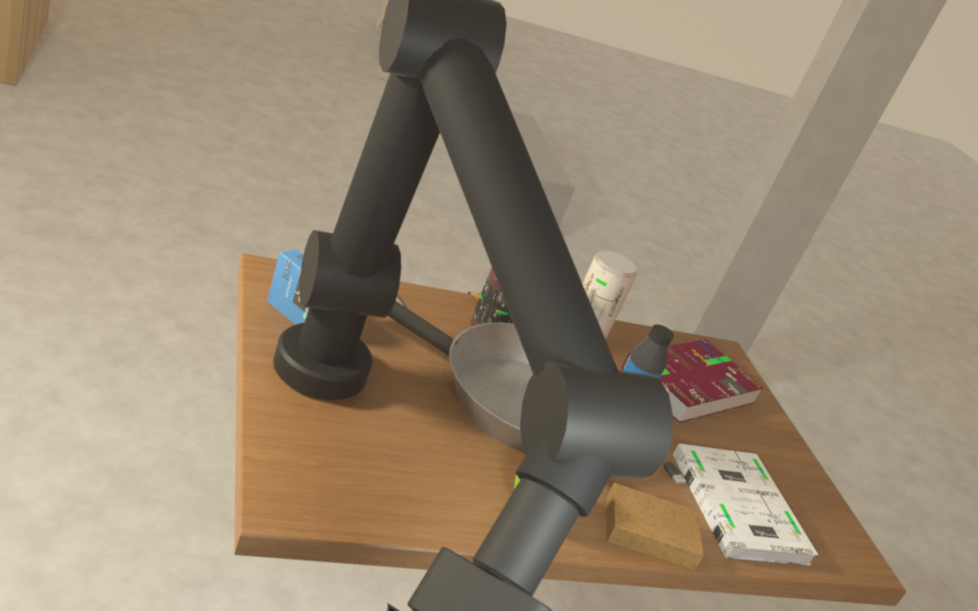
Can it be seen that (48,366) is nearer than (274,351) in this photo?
No

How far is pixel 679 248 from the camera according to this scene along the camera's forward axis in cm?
363.1

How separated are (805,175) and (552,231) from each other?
179.2cm

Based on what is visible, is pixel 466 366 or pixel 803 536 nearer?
pixel 803 536

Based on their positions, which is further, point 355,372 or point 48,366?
point 48,366

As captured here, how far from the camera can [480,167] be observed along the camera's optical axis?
85.1cm

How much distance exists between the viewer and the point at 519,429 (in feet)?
3.765

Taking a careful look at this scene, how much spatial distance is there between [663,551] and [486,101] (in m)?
0.544

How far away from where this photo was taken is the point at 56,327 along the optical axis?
6.997 feet

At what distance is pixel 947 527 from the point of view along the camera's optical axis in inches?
104.05

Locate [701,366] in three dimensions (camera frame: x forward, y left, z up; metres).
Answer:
(1.453, -0.309, -0.090)

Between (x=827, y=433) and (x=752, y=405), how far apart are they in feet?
4.986

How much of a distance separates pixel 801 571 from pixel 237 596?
97.6 cm

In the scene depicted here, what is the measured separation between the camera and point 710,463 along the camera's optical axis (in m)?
1.269

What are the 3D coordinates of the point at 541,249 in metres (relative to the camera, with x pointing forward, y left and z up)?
(0.825, -0.043, 0.047)

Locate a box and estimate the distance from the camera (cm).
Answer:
(653,526), 111.2 cm

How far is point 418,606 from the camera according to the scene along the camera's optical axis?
75.9 centimetres

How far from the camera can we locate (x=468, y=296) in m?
1.459

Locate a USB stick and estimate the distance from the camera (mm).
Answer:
(674, 473), 1241 mm
